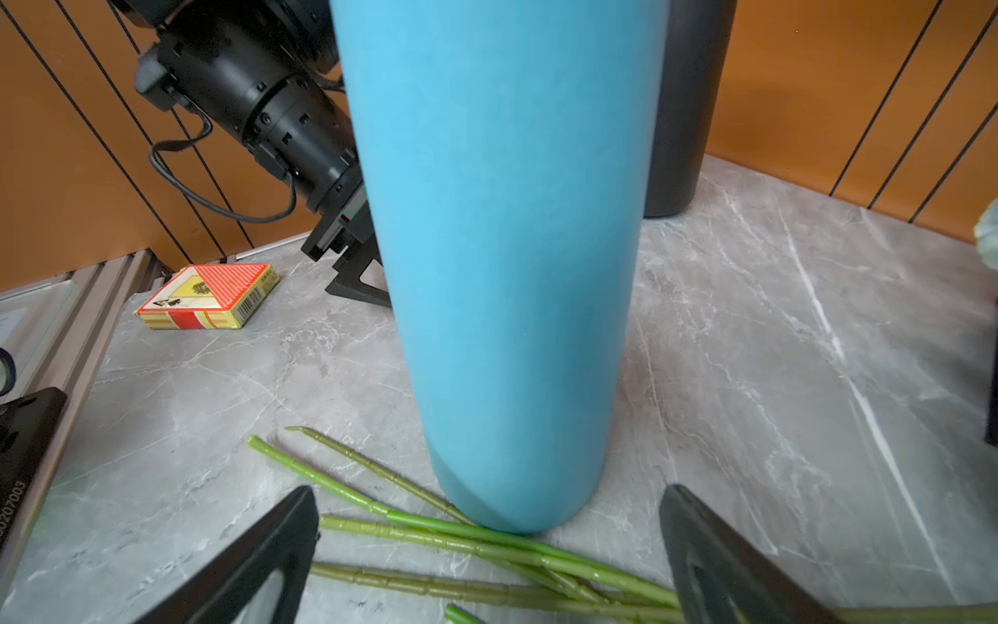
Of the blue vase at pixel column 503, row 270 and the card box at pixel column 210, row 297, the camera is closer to the blue vase.
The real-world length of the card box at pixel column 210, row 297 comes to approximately 10.2 cm.
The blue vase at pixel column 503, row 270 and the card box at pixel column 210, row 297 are 34.2 cm apart.
